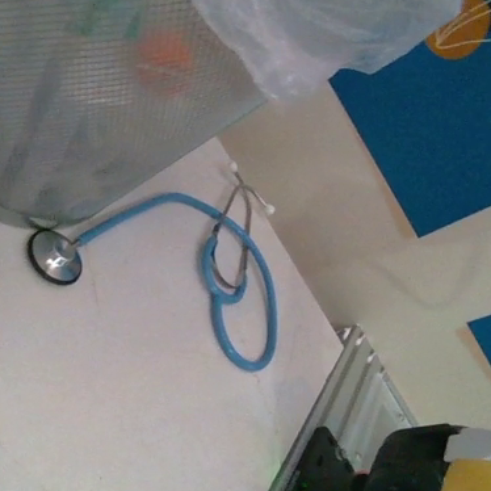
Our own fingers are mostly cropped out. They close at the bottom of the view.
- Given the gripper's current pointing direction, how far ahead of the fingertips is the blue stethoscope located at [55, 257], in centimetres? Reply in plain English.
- The fingertips would draw level with the blue stethoscope located at [55, 257] after a forward move of 28.6 centimetres.
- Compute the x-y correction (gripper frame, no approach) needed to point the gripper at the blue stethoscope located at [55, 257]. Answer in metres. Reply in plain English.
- The in-plane displacement from the gripper axis to the blue stethoscope located at [55, 257] amounts to 0.089 metres left and 0.067 metres down.
